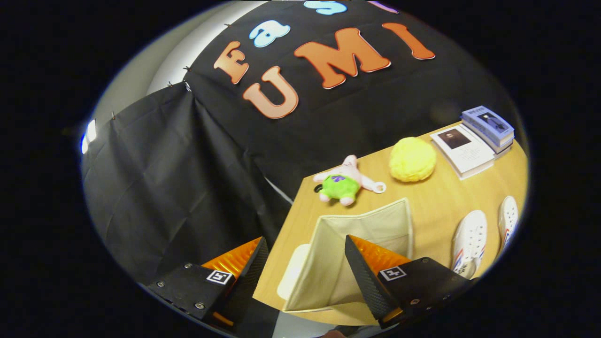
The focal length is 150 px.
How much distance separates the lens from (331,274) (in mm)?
258

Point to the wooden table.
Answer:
(436, 202)

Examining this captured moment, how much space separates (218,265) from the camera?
0.080m

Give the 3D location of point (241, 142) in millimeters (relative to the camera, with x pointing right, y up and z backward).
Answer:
(-435, 255, -971)

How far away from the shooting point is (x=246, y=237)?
0.831m

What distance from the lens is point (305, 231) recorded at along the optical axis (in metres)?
0.522

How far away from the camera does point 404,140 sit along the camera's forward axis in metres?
0.428

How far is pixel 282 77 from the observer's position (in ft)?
2.001

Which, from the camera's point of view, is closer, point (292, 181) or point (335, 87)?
point (335, 87)

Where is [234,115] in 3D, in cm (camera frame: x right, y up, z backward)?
(-44.7, 43.3, -83.5)

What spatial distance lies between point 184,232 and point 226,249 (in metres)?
0.266

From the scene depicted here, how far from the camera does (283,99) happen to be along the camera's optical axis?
0.699 meters

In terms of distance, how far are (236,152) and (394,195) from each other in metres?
0.900

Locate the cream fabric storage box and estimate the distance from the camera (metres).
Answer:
(330, 260), 0.265 metres

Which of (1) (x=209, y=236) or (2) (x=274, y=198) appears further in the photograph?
(2) (x=274, y=198)

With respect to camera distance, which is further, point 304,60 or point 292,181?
point 292,181

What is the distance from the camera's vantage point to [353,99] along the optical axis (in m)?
0.602

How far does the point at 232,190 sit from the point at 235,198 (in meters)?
0.057

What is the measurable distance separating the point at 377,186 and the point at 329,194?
0.538 ft
